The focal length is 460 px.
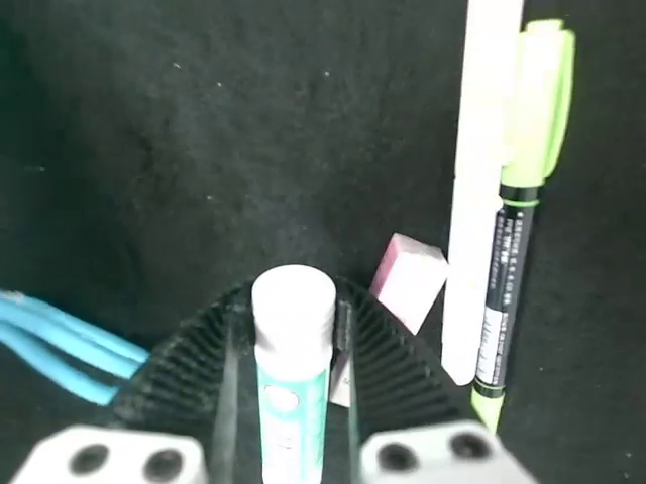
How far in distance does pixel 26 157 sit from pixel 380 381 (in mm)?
127

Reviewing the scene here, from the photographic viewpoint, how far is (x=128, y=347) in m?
0.162

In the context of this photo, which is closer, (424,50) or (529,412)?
(424,50)

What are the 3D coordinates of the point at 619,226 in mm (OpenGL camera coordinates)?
(92, 3, -141)

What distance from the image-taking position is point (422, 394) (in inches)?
3.56

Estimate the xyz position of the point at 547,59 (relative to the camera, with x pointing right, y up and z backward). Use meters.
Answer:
(0.058, 0.045, -0.117)

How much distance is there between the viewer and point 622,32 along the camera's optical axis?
0.120m

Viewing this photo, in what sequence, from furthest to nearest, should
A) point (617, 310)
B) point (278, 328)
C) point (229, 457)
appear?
point (617, 310)
point (278, 328)
point (229, 457)

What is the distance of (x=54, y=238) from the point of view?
6.04 inches

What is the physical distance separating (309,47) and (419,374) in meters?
0.089

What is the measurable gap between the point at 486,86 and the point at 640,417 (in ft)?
0.459

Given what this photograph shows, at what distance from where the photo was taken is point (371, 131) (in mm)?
134

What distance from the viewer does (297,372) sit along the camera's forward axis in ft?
0.405

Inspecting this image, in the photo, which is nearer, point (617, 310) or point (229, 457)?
point (229, 457)

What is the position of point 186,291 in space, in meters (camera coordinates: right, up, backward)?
(-0.045, -0.019, -0.158)

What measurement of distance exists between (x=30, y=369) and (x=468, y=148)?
0.175 meters

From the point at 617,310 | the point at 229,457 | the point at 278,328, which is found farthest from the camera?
the point at 617,310

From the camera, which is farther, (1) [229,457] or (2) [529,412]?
(2) [529,412]

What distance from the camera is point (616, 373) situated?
0.532ft

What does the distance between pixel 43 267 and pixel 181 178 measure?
0.199ft

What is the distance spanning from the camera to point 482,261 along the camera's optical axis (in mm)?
140

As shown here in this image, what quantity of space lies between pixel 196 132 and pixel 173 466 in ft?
0.309

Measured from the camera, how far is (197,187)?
0.144 m
